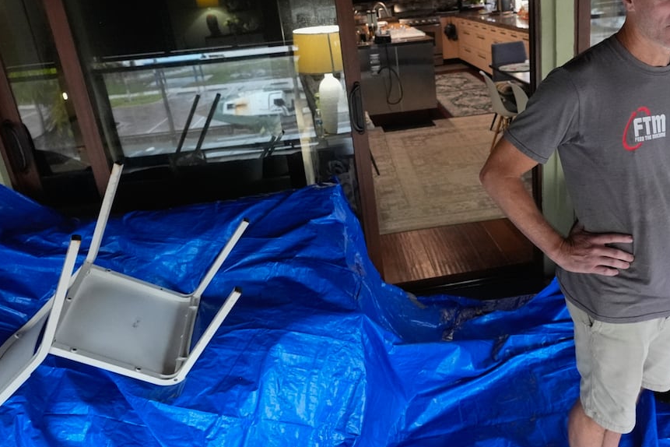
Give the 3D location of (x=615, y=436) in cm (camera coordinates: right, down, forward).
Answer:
(80, 61, 156)

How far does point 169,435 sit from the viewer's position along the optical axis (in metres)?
1.59

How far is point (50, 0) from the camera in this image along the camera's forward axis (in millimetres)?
2270

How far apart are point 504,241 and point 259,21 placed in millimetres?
1707

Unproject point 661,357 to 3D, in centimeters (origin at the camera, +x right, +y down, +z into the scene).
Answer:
(88, 36, 144)

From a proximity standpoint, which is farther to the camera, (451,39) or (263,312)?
(451,39)

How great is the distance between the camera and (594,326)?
1328 mm

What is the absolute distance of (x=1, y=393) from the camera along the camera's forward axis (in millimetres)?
1395

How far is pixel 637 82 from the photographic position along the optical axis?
3.64 ft

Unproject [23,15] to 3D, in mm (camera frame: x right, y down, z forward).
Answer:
(-1194, -822, 2347)

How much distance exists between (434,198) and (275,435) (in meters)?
2.40

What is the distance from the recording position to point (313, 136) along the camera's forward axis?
2608 mm

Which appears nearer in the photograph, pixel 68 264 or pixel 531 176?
pixel 68 264

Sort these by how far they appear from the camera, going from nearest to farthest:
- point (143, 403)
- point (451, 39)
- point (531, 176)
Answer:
point (143, 403), point (531, 176), point (451, 39)

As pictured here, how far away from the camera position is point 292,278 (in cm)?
192

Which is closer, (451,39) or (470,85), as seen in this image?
(470,85)

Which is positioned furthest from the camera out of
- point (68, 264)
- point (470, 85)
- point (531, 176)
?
point (470, 85)

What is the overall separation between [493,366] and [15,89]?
2183 mm

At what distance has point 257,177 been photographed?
8.77ft

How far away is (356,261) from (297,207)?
308 millimetres

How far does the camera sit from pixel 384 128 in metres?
5.72

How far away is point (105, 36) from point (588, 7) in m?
2.04

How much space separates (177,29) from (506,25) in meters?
5.07
